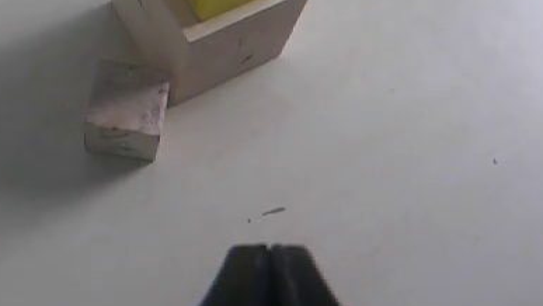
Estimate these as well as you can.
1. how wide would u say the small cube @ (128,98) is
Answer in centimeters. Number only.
3.7
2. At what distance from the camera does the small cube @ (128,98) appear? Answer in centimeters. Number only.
36.1
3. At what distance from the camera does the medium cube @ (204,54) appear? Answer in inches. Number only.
14.3
